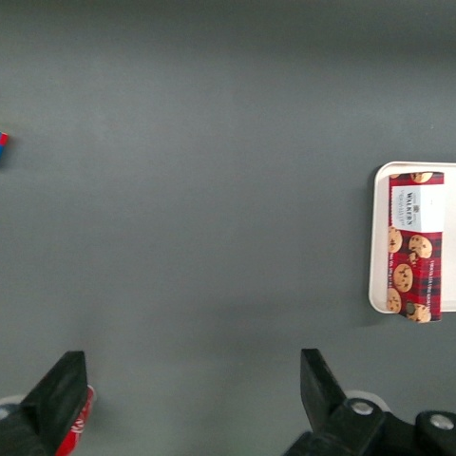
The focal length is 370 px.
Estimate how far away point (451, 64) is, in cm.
61.8
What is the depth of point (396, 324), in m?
0.653
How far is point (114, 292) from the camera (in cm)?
59.6
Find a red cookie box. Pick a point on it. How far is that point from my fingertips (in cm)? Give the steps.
Where the fingertips would meet: at (190, 351), depth ≈ 16.3 cm
Red cookie box: at (416, 211), depth ≈ 54.7 cm
Forward = object depth - fingertip depth = 54.7 - 16.3 = 38.4 cm
Right of the fingertips ≈ 30.9 cm
Down from the fingertips ≈ -8.5 cm
Distance = √(forward² + right² + down²) = √(38.4² + 30.9² + (-8.5)²) = 50.0 cm
